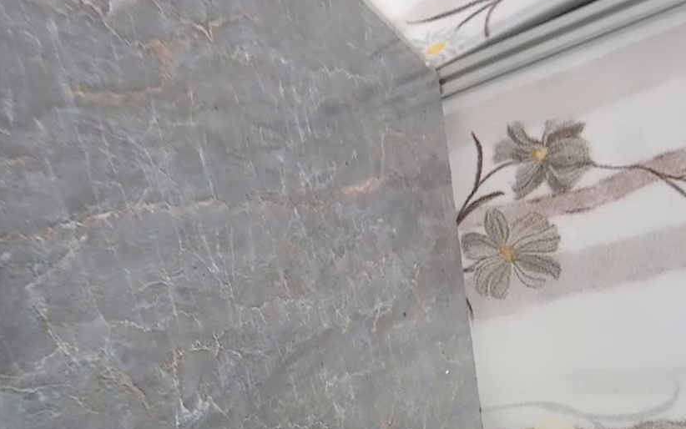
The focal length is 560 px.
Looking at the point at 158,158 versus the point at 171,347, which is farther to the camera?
the point at 158,158

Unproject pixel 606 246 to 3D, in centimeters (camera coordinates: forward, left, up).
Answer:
(69.6, -27.2, -4.1)

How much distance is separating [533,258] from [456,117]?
7.52 inches

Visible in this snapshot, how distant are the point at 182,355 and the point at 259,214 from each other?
0.341ft

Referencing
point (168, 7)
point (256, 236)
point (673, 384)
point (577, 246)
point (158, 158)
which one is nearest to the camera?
point (158, 158)

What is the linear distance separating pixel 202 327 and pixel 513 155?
569mm

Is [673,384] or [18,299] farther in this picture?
[673,384]

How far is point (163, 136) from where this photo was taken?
26.5 cm

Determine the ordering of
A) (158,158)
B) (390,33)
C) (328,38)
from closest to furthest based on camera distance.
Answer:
(158,158), (328,38), (390,33)

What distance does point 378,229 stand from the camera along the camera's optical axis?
1.553 feet

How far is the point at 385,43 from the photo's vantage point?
574 millimetres

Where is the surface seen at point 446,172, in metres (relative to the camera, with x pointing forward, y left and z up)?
(0.664, -0.102, 0.037)

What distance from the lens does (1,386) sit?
0.161 meters

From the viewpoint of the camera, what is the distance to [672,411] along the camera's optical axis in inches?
25.34

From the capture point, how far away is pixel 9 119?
190mm

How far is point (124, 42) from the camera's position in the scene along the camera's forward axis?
256 millimetres

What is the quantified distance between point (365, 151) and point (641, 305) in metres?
0.373

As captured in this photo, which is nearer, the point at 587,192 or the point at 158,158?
the point at 158,158

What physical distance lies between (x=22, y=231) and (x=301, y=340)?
0.622ft

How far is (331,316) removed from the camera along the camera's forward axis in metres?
0.374

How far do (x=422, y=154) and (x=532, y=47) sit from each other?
0.726 ft

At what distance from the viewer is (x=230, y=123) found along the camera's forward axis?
1.045 feet

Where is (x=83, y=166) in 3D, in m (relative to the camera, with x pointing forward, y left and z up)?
(0.216, 0.104, 0.019)
